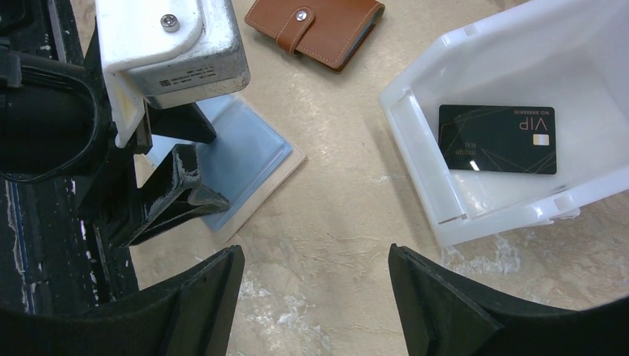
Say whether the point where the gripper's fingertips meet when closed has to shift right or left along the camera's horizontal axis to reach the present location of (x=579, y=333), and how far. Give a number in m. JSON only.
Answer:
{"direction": "right", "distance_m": 0.039}

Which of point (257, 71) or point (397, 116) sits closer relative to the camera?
point (397, 116)

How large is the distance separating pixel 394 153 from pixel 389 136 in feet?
0.051

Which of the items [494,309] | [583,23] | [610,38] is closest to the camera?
[494,309]

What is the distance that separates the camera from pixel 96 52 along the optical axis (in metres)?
0.158

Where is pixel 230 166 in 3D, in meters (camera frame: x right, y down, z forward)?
(-0.077, -0.014, 0.277)

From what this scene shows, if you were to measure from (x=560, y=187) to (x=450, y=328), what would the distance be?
0.217m

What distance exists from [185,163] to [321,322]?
164 mm

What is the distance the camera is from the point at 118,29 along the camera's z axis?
0.103m

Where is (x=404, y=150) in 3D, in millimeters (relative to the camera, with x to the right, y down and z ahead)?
(60, -22, 229)

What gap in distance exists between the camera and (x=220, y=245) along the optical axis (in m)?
0.271

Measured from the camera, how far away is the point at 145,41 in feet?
0.336

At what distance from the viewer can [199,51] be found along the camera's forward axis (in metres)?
0.105

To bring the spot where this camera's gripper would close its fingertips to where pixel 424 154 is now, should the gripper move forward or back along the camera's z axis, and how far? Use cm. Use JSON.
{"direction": "forward", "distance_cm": 7.1}

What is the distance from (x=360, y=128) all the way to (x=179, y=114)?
14.4 centimetres

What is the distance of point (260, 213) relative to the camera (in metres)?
0.271

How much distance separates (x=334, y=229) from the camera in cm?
25.9

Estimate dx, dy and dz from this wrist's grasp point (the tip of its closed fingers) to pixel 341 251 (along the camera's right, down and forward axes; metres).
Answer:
(0.019, 0.028, 0.106)

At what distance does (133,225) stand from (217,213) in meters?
0.101

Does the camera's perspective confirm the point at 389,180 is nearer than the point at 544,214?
No

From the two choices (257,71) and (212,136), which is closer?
(212,136)

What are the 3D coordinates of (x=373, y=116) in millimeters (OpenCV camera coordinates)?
(45, -56, 274)

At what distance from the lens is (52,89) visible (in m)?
0.142

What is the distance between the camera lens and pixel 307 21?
275 mm

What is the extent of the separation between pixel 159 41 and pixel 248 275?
200mm

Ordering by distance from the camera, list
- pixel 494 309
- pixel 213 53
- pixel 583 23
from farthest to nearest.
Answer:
1. pixel 583 23
2. pixel 213 53
3. pixel 494 309

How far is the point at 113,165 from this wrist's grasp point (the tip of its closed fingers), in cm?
10.1
